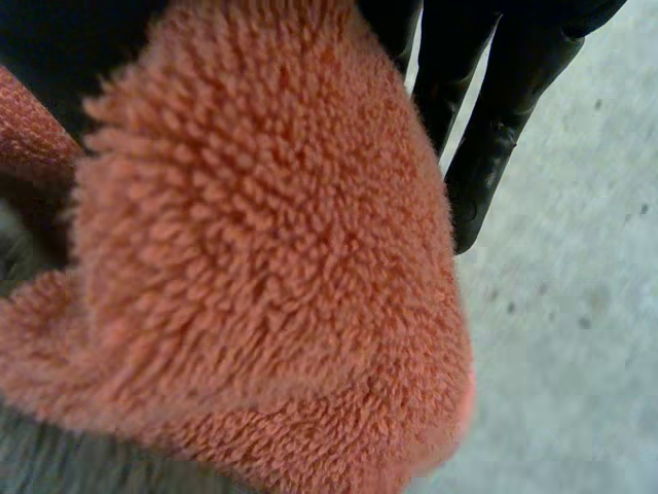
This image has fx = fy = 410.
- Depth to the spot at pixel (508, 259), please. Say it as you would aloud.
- Forty-six centimetres.
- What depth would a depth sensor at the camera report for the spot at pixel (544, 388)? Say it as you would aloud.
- Forty-three centimetres.
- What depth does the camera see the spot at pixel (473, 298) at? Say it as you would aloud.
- Forty-six centimetres.
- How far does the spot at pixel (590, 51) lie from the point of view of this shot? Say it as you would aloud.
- Forty-nine centimetres.
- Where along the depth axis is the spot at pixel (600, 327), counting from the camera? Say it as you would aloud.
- Forty-three centimetres.
